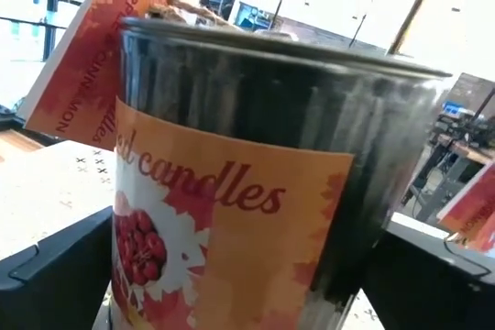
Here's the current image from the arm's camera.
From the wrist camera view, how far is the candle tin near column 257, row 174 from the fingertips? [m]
Around 0.061 m.
